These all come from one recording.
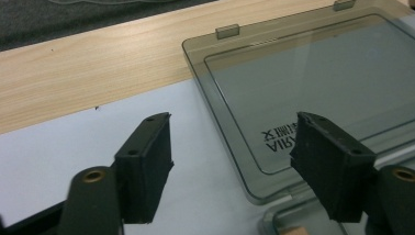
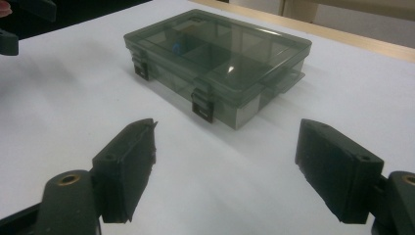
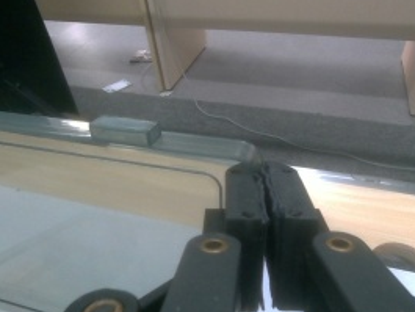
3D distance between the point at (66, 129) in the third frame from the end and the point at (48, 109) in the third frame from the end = 1.8 in
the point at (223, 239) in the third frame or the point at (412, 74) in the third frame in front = the point at (223, 239) in the third frame
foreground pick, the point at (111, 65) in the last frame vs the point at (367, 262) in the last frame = the point at (367, 262) in the last frame
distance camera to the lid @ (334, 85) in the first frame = 7.1 in
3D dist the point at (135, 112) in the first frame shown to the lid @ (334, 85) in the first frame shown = 5.9 in
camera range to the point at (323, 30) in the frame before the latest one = 16.3 in
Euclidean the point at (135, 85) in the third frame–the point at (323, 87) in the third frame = 39.1 in
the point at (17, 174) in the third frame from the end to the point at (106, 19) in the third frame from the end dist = 45.4 in
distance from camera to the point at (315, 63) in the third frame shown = 75.1 in
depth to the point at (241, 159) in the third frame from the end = 5.9 in
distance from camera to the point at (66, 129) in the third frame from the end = 6.4 in
